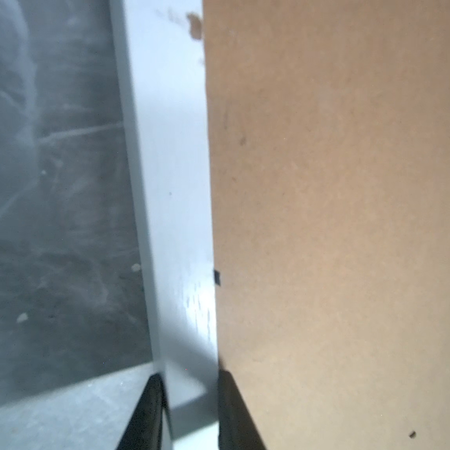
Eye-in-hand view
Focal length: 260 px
Tool tip moves 20 mm along its heading. Still short of the brown backing board at <396, 118> afterwards? True or false? -> true
The gripper needs to line up with the brown backing board at <396, 118>; what side-to-side move does that take? -> 71 mm right
I'm the arm. In my wrist camera, how far is the brown backing board at <396, 118> above or below where I'm pointing? -> 82 mm up
